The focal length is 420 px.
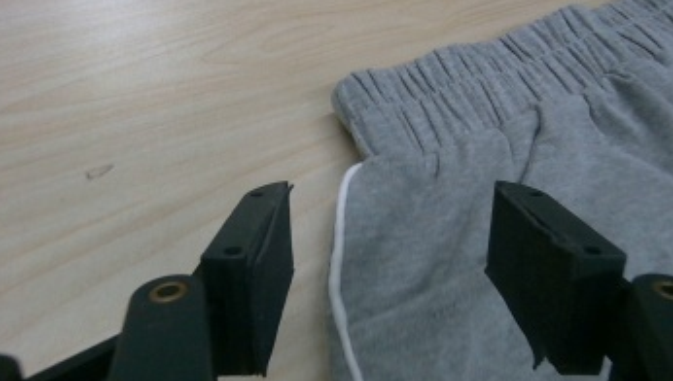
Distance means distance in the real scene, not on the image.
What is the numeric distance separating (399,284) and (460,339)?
0.081 feet

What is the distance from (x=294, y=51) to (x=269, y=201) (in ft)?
0.396

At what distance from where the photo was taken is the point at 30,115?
158 millimetres

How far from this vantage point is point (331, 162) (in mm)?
169

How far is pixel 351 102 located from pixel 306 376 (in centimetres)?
10.6

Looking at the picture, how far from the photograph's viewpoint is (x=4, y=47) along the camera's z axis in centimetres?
17.0

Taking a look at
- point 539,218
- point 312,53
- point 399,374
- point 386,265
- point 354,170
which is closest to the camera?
point 539,218

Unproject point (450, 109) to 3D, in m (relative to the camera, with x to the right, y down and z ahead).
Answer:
(0.050, -0.035, 0.183)

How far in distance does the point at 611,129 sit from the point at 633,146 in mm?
12

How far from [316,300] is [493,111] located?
11.4 cm

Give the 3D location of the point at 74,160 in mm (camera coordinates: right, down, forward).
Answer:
(-92, -11, 153)

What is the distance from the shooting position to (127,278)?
0.137 m

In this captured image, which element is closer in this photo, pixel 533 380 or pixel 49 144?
pixel 533 380

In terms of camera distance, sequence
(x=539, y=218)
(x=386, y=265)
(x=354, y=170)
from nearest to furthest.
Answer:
(x=539, y=218) < (x=386, y=265) < (x=354, y=170)

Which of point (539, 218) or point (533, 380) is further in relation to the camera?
point (533, 380)

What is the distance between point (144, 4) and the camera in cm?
19.1

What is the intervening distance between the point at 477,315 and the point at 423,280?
2.0 centimetres

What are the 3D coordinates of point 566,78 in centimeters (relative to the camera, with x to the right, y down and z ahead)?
(11.4, -5.5, 20.2)

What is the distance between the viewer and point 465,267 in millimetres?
146

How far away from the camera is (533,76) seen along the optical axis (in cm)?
19.9

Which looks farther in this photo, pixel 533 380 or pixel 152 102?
pixel 152 102

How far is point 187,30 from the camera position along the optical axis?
0.189 metres

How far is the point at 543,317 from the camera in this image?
0.255 feet
